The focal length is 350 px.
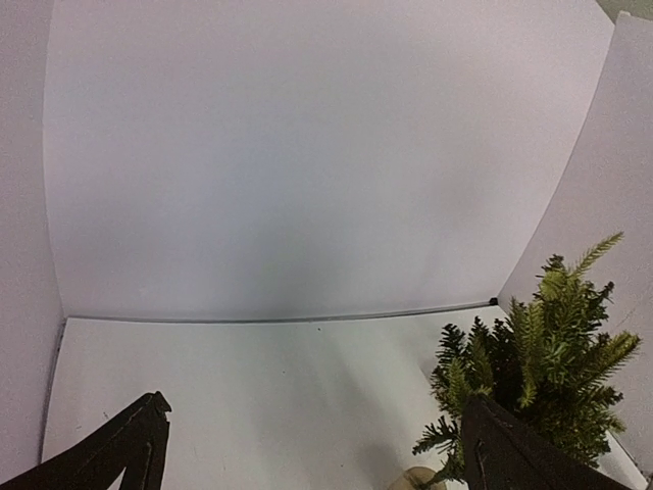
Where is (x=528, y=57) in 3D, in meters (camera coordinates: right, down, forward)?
(0.437, -0.376, 0.561)

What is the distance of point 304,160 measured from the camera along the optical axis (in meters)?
0.535

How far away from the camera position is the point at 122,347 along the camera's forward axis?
1.636 ft

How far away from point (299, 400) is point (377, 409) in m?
0.136

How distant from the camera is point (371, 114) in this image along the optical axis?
53.0cm

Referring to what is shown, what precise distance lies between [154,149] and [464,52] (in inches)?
21.10

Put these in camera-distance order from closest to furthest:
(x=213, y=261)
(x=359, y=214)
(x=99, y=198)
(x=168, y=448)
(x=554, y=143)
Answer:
(x=168, y=448)
(x=99, y=198)
(x=213, y=261)
(x=359, y=214)
(x=554, y=143)

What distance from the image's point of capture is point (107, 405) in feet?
1.315

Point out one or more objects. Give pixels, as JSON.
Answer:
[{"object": "tree", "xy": [541, 357]}]

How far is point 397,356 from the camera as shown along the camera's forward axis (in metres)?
0.670

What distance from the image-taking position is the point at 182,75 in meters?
0.402

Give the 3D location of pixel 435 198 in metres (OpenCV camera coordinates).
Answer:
(0.239, -0.082, 0.674)

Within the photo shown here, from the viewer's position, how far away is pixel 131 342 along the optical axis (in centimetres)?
51.4

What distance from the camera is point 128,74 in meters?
0.373

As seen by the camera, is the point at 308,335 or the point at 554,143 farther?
the point at 554,143

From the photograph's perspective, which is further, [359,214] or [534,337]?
[359,214]

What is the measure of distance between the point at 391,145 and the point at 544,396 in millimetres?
463

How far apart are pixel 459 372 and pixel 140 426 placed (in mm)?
239
